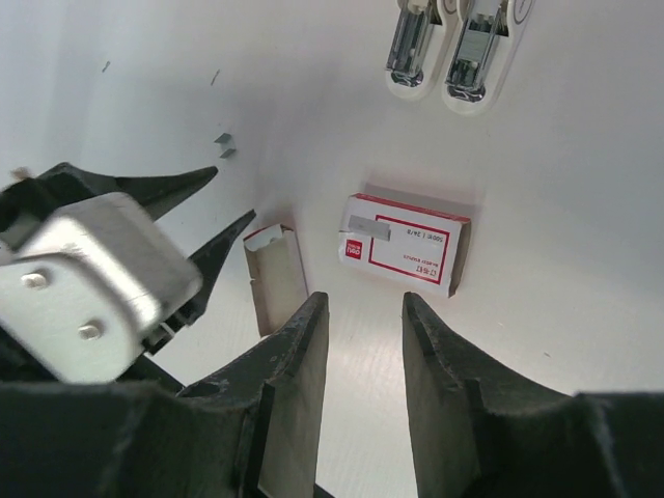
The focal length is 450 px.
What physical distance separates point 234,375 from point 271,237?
208mm

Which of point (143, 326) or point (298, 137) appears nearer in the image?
point (143, 326)

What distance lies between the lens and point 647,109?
0.564 feet

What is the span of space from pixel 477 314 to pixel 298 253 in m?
0.119

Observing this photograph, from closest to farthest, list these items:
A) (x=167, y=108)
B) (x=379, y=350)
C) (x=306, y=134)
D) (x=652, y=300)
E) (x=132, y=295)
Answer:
(x=132, y=295), (x=652, y=300), (x=379, y=350), (x=306, y=134), (x=167, y=108)

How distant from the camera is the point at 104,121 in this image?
1.352ft

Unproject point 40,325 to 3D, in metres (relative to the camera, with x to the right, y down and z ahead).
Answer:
(-0.082, 0.022, 0.133)

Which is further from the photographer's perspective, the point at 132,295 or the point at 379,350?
the point at 379,350

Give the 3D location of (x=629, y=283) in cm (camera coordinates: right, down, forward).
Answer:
(12.6, 1.5, 17.8)

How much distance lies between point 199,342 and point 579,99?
0.972 feet

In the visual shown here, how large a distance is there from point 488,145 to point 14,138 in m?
0.531

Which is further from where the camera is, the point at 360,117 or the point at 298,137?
the point at 298,137

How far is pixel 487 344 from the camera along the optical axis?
0.215m

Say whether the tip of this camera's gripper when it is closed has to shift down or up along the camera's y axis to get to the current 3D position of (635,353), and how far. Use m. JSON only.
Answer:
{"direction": "down", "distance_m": 0.027}

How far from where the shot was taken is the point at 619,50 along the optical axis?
6.98 inches

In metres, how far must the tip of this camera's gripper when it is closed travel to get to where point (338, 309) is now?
0.121

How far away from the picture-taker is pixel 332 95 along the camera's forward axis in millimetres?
266

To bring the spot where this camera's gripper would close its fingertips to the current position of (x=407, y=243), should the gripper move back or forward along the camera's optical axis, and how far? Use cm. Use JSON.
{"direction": "forward", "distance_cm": 7.6}

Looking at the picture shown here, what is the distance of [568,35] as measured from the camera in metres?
0.189

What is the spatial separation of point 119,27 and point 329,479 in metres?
0.395

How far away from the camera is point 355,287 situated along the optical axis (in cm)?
26.1

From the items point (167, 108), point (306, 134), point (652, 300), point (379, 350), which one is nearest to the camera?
point (652, 300)

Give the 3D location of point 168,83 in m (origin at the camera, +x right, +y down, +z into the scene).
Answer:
(-0.126, -0.129, 0.358)

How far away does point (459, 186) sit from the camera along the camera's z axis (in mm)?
221

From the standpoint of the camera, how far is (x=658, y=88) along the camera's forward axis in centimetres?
17.0

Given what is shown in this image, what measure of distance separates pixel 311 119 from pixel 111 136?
22.4 centimetres

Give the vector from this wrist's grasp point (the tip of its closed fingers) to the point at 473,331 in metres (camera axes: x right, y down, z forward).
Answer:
(0.060, 0.024, 0.071)
